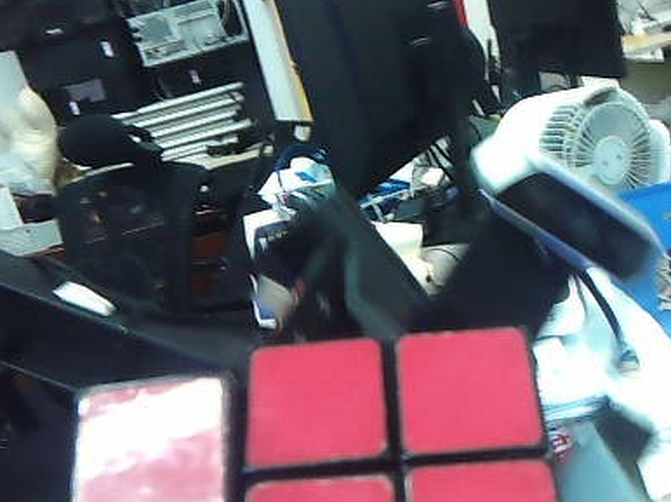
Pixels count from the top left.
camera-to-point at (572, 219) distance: 0.29m
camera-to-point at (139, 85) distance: 3.46m
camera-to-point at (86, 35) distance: 3.39m
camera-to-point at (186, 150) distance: 3.39m
